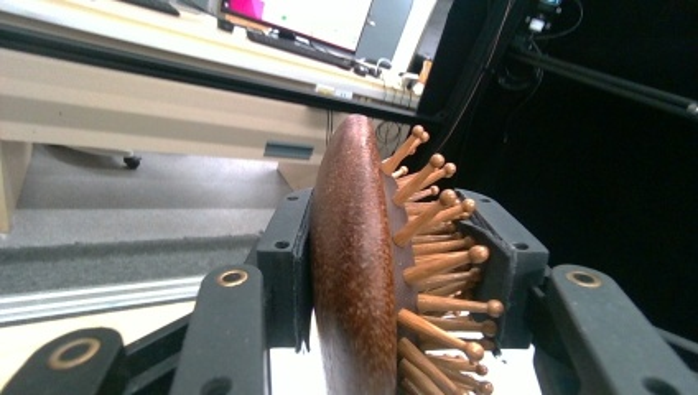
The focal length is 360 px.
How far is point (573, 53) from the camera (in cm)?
114.6
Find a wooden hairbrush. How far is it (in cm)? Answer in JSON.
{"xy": [364, 278], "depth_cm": 7.3}
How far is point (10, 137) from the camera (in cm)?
102.9
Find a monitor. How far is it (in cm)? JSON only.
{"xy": [328, 20], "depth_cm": 156.5}
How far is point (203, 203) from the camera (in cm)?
160.6
